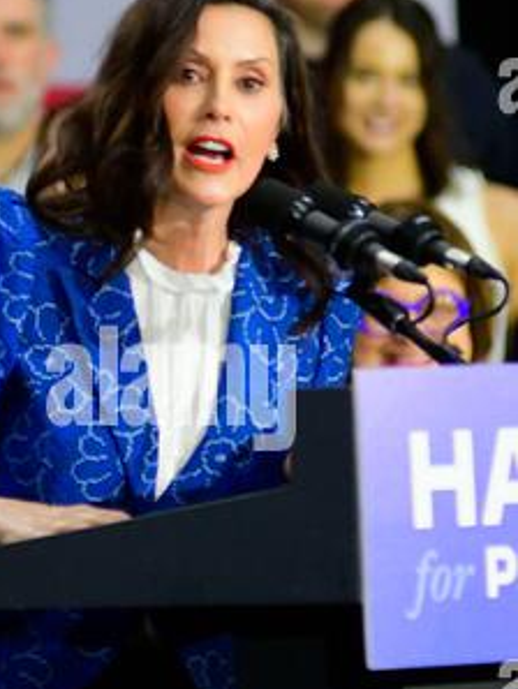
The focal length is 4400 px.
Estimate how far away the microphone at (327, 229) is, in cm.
438.3
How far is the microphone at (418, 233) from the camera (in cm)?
427.0
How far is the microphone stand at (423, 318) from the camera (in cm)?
430.9
